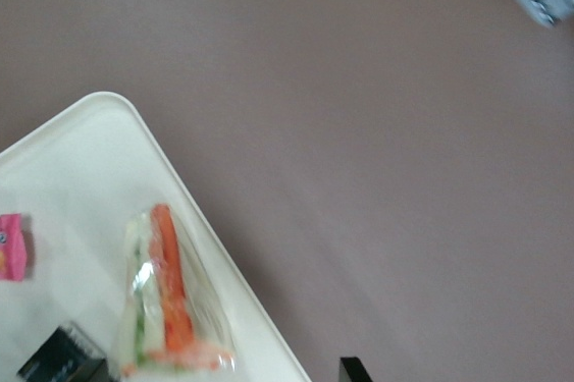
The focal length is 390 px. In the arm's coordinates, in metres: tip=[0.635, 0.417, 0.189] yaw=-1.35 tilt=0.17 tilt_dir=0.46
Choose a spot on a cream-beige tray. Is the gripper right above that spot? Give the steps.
Cream-beige tray: at (74, 175)
Spot straight below the gripper: (251, 295)
Offset right in the picture ≈ -0.159 m
Offset up in the picture ≈ 0.110 m
Picture right, in the arm's axes = (cos(yaw), sin(yaw)) = (cos(-1.35), sin(-1.35)) = (0.219, -0.976)
Picture up, in the arm's axes = (-sin(yaw), cos(yaw)) = (0.976, 0.219)
Move = offset right * picture right + offset up * picture up = -0.159 * (0.219, -0.976) + 0.110 * (0.976, 0.219) = (0.073, 0.179) m
New position = tip + move = (0.635, 0.417) + (0.073, 0.179) = (0.708, 0.596) m
Length of the move = sqrt(0.073^2 + 0.179^2) = 0.193 m
Lined up (within 0.02 m)? 0.193 >= 0.02, so no
